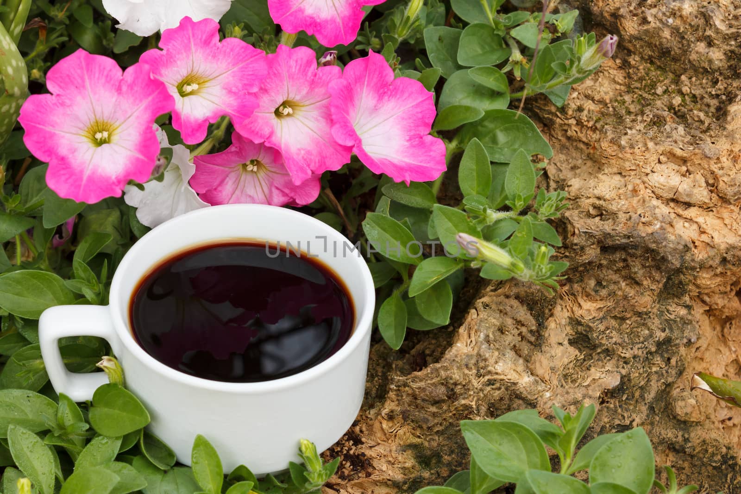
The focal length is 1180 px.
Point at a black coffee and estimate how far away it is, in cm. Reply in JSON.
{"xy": [240, 313], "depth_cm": 41.2}
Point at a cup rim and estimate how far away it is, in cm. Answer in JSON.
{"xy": [259, 386], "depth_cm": 36.7}
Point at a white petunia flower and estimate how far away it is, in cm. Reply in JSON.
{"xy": [166, 190], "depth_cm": 44.4}
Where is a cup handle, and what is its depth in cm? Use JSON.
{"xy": [73, 327], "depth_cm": 38.1}
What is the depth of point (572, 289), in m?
0.442
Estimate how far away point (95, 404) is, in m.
0.400
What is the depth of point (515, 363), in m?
0.422
